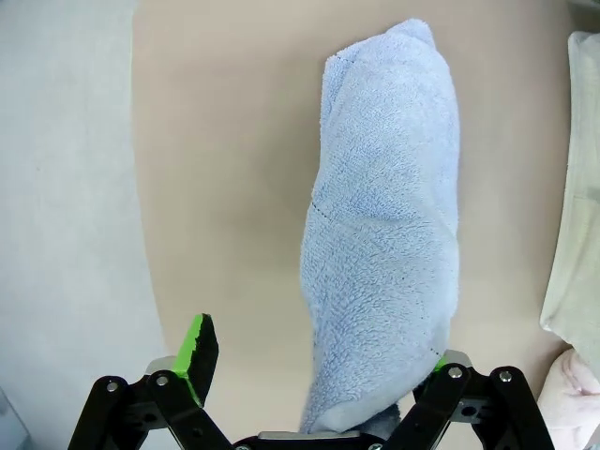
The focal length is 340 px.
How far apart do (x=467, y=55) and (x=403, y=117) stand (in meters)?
0.117

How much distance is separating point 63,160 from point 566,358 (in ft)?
5.004

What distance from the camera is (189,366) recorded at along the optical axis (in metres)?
0.104

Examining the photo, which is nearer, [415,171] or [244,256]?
[415,171]

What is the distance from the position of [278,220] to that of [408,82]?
14.5cm

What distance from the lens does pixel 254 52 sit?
23.0 cm

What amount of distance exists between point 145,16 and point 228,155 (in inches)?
5.80

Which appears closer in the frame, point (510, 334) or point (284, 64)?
point (284, 64)

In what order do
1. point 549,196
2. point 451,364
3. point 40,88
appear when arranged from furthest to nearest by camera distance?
point 40,88
point 549,196
point 451,364

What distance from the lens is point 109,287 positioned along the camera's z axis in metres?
1.221

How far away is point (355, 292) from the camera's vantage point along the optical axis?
117 millimetres

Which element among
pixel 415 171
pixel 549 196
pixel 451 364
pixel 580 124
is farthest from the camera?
pixel 549 196

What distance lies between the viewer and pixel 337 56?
0.700 ft

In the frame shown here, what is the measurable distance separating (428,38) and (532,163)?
129mm

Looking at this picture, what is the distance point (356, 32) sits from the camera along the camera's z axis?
216mm

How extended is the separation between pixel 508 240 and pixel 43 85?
156.8 cm

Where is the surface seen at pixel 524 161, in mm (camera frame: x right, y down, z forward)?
(180, -53, 226)

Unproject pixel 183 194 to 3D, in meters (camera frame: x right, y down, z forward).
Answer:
(-0.096, -0.028, 0.272)

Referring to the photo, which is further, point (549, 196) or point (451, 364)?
point (549, 196)

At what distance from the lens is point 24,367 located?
151.9 centimetres

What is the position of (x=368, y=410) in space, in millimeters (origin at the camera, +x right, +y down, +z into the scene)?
(22, 57, 94)

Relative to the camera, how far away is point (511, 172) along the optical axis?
230 millimetres

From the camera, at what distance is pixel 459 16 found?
20.0cm
